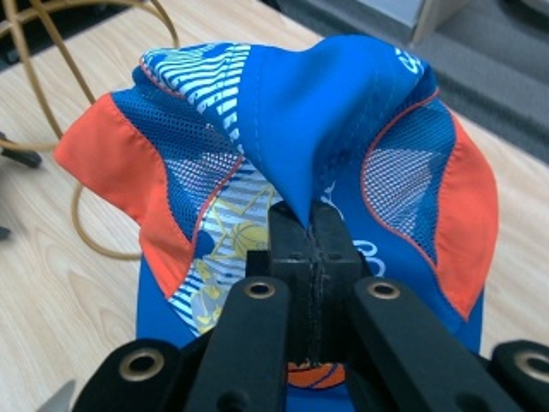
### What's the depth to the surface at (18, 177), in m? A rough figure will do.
~0.43m.

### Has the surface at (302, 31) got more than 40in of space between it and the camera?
No.

